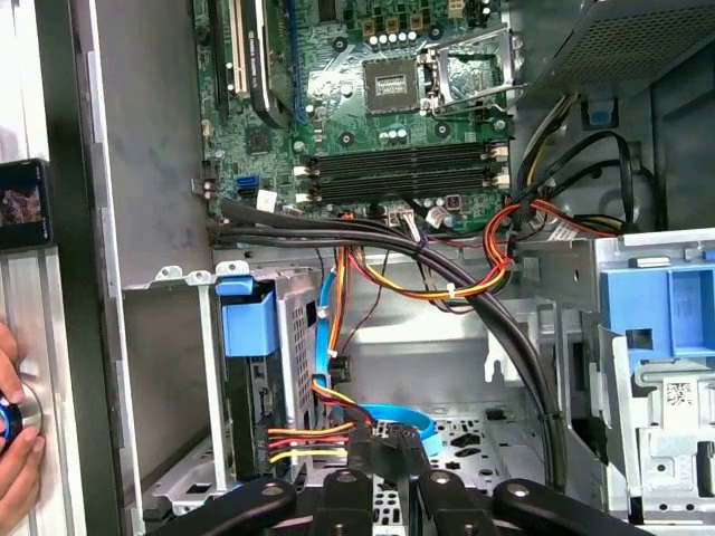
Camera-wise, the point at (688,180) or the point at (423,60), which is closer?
The point at (688,180).

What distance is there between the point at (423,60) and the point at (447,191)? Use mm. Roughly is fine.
102 millimeters.

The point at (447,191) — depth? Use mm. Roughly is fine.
338 millimeters.

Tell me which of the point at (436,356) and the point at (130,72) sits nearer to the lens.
The point at (130,72).

